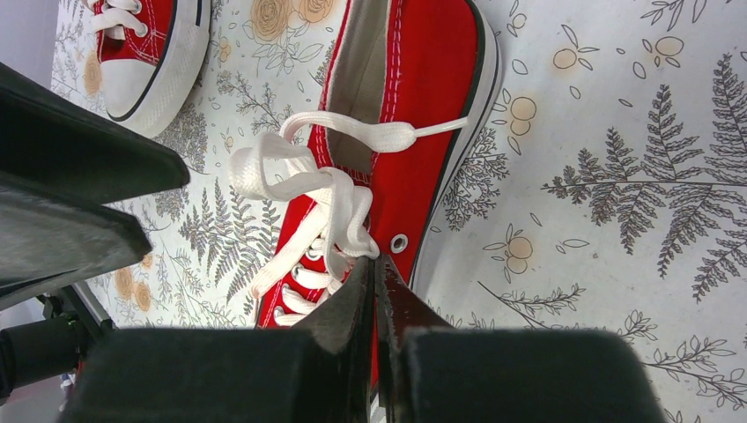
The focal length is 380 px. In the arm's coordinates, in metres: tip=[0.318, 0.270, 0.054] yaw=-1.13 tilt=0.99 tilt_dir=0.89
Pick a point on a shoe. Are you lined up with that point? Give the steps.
Shoe: at (413, 77)
Going straight down, the gripper lands at: (430, 250)
Offset right in the image ≈ 0.021 m, after correcting for the viewing angle (in raw pixels, the point is left of the landing spot)
Offset up in the image ≈ 0.066 m
Image right, in the arm's axes = (cos(yaw), sin(yaw)) = (cos(-1.13), sin(-1.13)) = (0.427, -0.904)
Image up, in the arm's axes = (-sin(yaw), cos(yaw)) = (0.904, 0.427)
Move = offset right * image right + offset up * image up = 0.021 * (0.427, -0.904) + 0.066 * (0.904, 0.427) = (0.069, 0.009) m
New position = tip + move = (0.318, 0.270) + (0.069, 0.009) = (0.387, 0.279) m
Length of the move = sqrt(0.069^2 + 0.009^2) = 0.070 m
Lined up (within 0.02 m)? 0.070 >= 0.02, so no
